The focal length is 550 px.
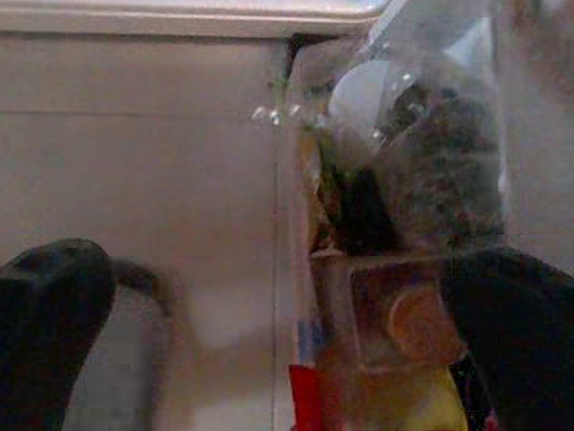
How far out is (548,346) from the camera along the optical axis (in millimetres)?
78

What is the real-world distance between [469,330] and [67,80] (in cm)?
56.2

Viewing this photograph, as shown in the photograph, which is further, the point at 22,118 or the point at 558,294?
the point at 22,118

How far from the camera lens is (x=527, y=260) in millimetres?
93

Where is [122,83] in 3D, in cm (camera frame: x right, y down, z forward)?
(-17.7, -14.2, 57.5)

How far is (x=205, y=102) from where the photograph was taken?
0.590 meters

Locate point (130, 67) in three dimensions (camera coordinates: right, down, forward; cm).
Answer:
(-16.8, -15.9, 57.4)

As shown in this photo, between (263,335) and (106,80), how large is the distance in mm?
327

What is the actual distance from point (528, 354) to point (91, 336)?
6.9cm

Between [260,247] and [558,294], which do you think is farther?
[260,247]

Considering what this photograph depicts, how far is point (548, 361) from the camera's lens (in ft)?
0.257

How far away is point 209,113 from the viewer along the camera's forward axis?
1.942 ft

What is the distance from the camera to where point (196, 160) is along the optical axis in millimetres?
596

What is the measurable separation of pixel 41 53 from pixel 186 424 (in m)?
0.432

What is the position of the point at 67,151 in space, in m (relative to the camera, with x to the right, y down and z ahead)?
(-0.238, -0.070, 0.575)

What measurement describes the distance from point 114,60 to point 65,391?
54.8cm

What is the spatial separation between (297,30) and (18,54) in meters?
0.297

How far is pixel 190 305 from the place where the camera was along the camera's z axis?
0.604 m

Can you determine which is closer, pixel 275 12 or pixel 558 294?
pixel 558 294

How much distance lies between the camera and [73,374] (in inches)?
3.27

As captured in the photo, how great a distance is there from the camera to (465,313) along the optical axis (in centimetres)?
10.1
